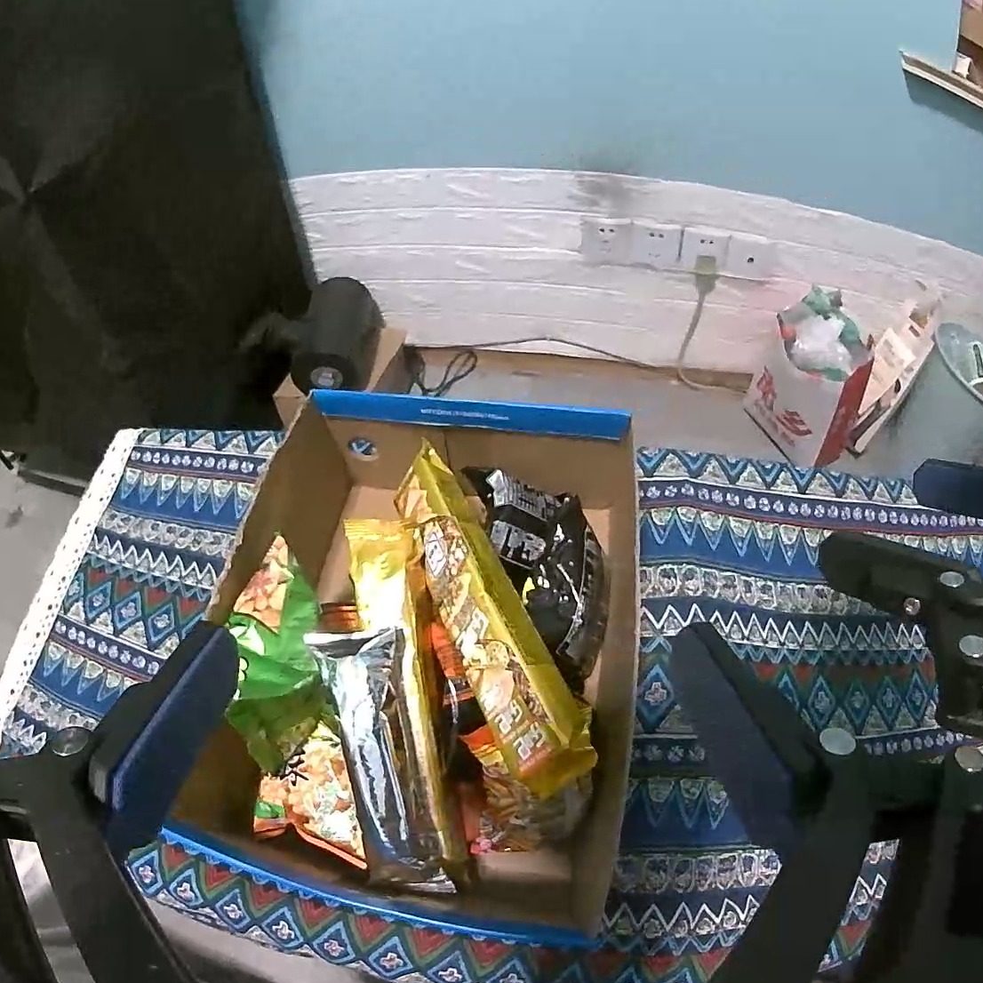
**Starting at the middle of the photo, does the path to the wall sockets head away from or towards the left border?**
away from

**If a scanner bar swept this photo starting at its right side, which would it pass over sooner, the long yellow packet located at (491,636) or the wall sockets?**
the wall sockets

